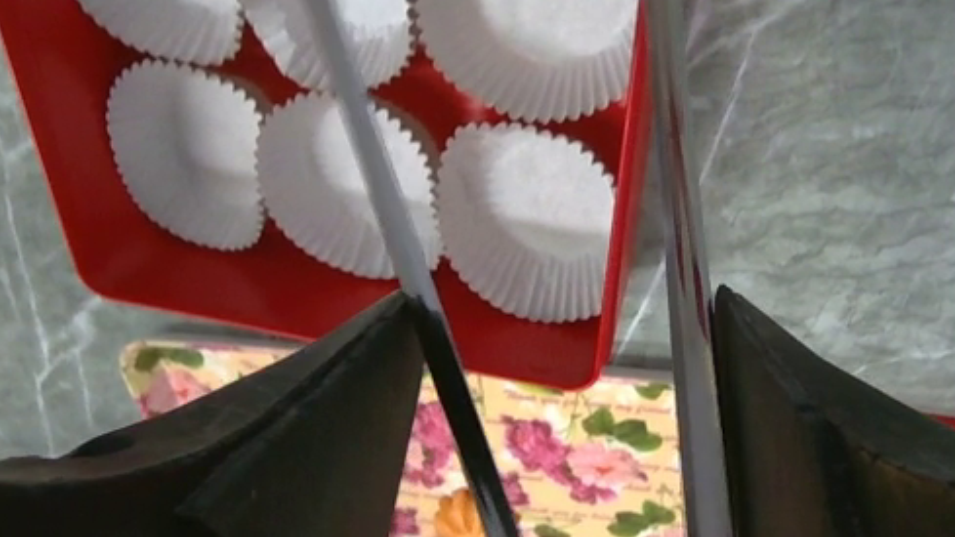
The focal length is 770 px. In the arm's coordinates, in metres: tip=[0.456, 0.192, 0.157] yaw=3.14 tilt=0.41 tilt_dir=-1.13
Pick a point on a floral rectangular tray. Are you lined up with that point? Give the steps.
Floral rectangular tray: pixel (588, 459)
Going straight down, the gripper lands at: (633, 132)
Error right in the picture ≈ -0.026 m
Error up in the picture ≈ -0.191 m
Picture right, in the arm's axes = (cos(yaw), sin(yaw)) = (cos(3.14), sin(3.14)) = (-1.000, 0.002)
Picture up, in the arm's axes = (-sin(yaw), cos(yaw)) = (-0.002, -1.000)
Move = error right · picture right + error up · picture up = -0.026 · (-1.000, 0.002) + (-0.191) · (-0.002, -1.000) = (0.026, 0.191) m
Target = tip + move = (0.456, 0.192) + (0.026, 0.191) = (0.482, 0.383) m
Length of the move = √(0.026² + 0.191²) = 0.193 m
Lined up (within 0.02 m)? 0.193 ≥ 0.02, so no
